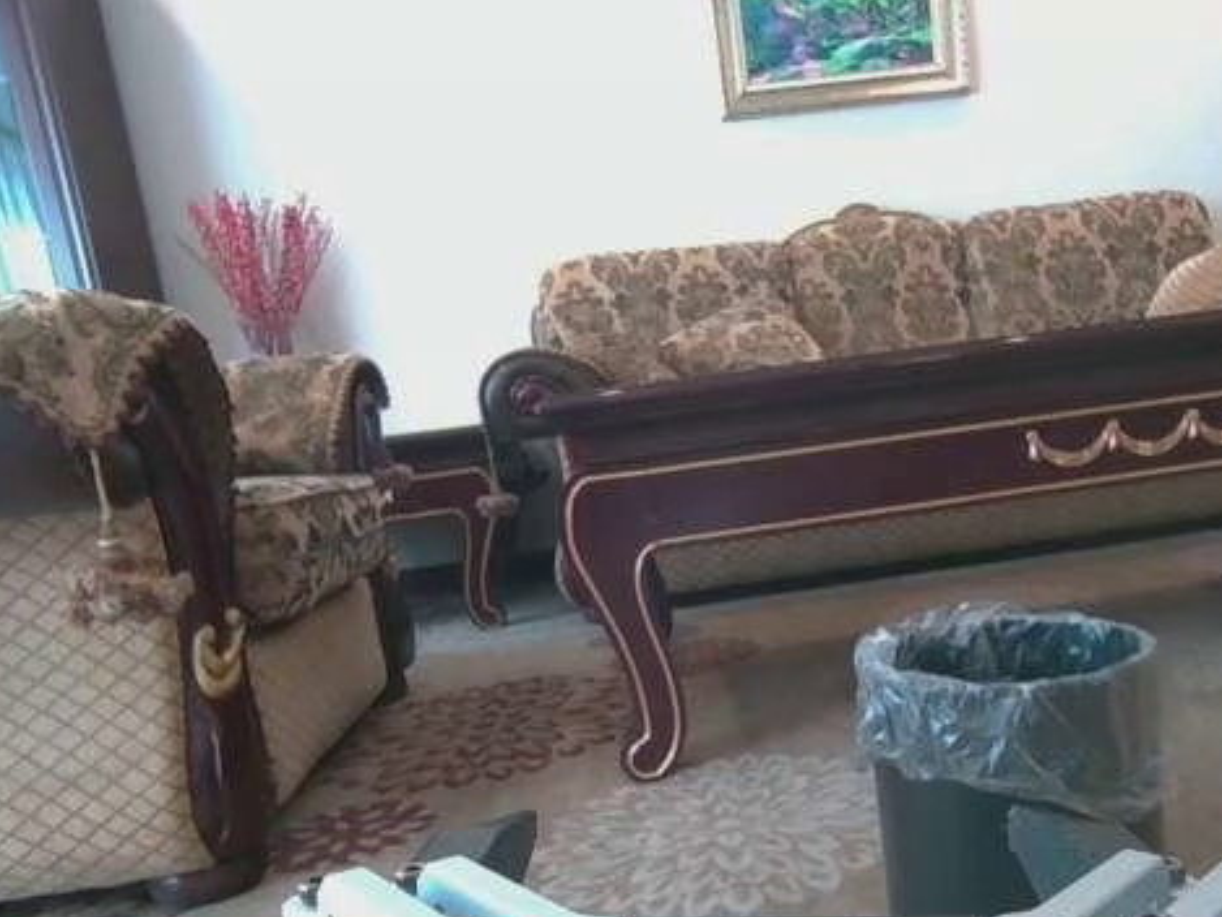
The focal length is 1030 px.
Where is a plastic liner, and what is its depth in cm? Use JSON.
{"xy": [988, 696], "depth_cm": 69.1}
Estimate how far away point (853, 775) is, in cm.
128.1
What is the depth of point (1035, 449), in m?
1.338
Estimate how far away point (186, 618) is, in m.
1.111
